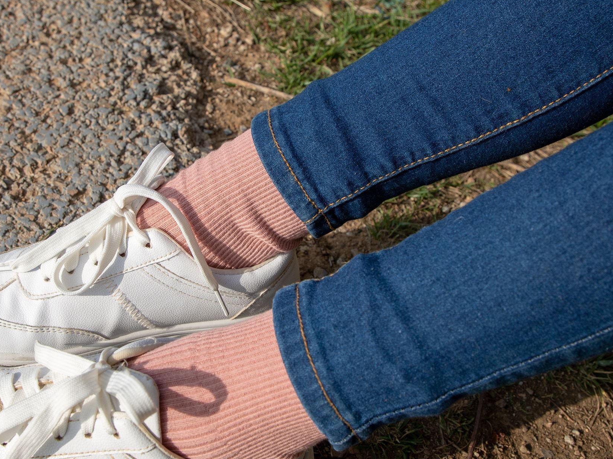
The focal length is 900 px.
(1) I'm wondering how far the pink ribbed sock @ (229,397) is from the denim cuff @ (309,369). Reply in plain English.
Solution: It comes to 57mm.
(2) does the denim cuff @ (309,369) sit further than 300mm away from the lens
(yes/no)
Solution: yes
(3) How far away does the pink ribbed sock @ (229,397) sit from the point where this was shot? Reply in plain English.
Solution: Roughly 478mm.
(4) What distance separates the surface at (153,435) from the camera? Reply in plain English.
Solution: Depth: 486mm.
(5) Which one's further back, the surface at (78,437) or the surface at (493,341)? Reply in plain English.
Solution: The surface at (78,437) is farther.
